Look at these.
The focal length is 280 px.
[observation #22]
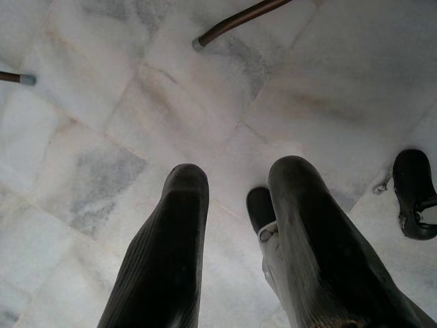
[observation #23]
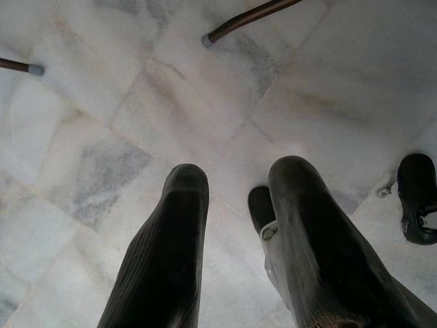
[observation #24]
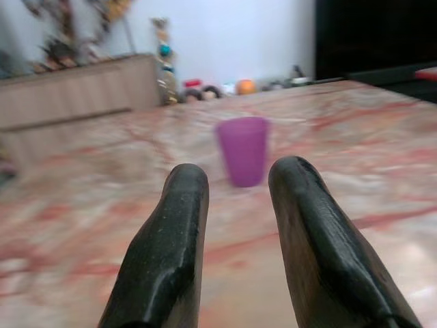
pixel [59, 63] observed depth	1031 millimeters
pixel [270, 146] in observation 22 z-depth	635 millimeters
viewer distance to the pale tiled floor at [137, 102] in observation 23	672 millimeters
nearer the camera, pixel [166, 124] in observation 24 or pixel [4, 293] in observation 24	pixel [4, 293] in observation 24
